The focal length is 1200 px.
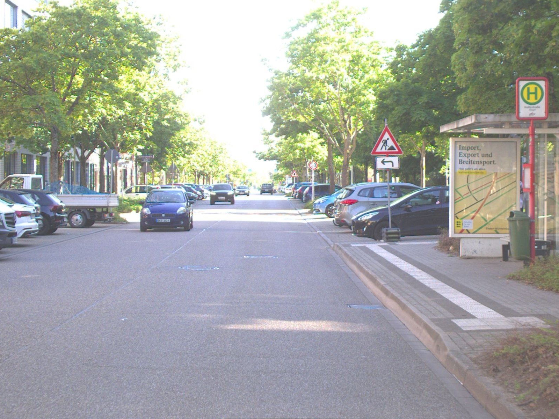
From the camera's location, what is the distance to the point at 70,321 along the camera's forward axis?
1353cm

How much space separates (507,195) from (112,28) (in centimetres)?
2929

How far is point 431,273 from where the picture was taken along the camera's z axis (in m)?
19.2

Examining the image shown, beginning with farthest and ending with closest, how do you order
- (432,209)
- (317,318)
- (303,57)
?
1. (303,57)
2. (432,209)
3. (317,318)

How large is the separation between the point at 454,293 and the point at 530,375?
686 cm

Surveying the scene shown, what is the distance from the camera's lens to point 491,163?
2241 centimetres

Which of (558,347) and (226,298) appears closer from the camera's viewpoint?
(558,347)

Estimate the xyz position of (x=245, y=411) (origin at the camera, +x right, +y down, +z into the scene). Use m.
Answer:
(-0.24, 1.41, 8.36)

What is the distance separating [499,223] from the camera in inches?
883

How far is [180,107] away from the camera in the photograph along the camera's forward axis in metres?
72.1

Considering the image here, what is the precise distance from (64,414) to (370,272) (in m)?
13.7

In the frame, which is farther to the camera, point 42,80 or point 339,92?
point 339,92

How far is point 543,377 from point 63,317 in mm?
7055

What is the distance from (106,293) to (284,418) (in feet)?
30.5

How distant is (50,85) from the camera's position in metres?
52.1

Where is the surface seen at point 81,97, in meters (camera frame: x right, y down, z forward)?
(-9.03, -5.09, 54.53)

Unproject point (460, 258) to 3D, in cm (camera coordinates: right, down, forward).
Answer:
(337, 91, 2231)

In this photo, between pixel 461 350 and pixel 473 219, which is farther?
pixel 473 219

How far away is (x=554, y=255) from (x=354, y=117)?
4713cm

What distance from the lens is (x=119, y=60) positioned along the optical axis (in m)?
51.8

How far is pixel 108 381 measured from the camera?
31.1 ft

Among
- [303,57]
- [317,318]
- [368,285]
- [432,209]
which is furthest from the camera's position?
[303,57]

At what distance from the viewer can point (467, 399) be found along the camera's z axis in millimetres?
9194
